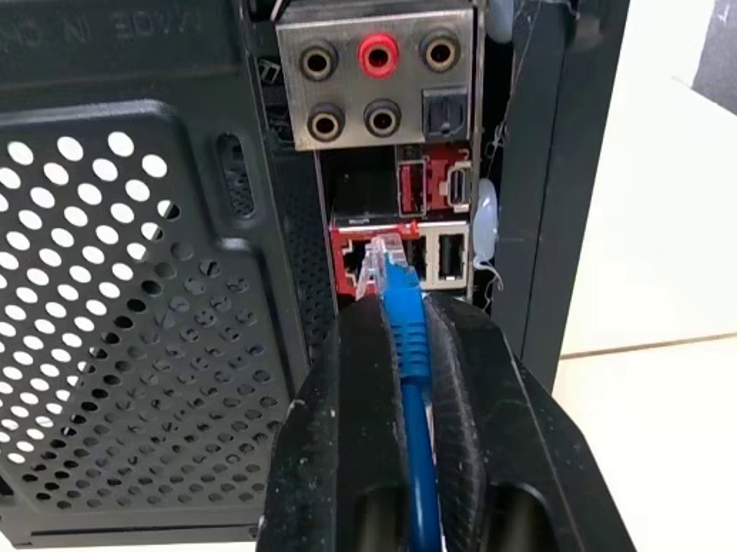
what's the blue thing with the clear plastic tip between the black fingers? an ethernet cable
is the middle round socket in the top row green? no, it's red.
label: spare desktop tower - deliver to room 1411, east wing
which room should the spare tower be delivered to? room 1411
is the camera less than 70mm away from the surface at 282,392 No
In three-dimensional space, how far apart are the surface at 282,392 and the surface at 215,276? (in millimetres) About 45mm
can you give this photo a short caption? gripper lining up a network cable with a pc
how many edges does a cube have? 12 edges
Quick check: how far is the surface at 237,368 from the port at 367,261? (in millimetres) About 51mm
